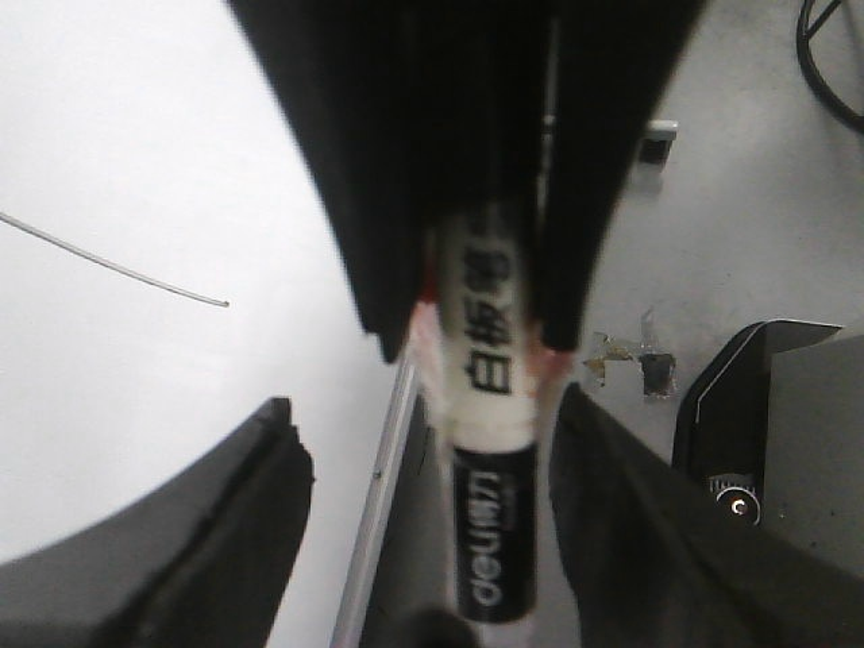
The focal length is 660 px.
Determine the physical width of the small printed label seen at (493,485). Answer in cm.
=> 1.2 cm.
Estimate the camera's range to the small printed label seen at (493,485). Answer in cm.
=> 9.0 cm.
